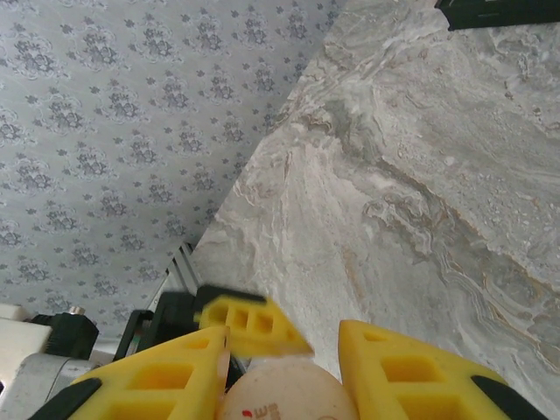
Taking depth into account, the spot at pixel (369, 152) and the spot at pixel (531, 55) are 19cm apart.
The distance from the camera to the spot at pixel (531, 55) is 34cm.
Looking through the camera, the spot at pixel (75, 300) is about 67cm away.
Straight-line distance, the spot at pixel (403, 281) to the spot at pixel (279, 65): 49cm.
